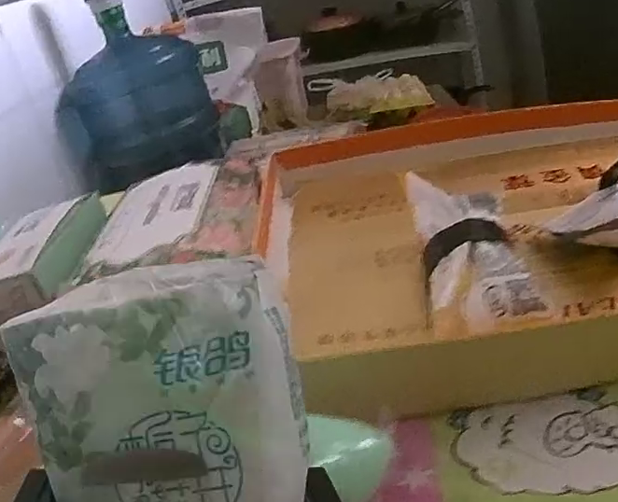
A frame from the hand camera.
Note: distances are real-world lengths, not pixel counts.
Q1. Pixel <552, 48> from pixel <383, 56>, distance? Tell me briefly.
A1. Straight-line distance, pixel <552, 48> to pixel <383, 56>: 2.0 feet.

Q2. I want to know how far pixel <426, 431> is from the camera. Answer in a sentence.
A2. The range from the camera to pixel <426, 431> is 0.6 feet.

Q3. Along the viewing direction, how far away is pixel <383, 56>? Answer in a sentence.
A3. The z-distance from the camera to pixel <383, 56> is 6.4 feet.

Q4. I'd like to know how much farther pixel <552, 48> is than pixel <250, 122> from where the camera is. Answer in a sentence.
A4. Behind pixel <250, 122>, at a greater camera distance, sits pixel <552, 48>, by 1.0 feet.

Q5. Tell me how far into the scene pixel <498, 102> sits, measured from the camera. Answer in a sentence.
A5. The estimated depth of pixel <498, 102> from the camera is 7.0 feet.

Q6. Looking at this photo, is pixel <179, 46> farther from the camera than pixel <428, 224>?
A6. yep

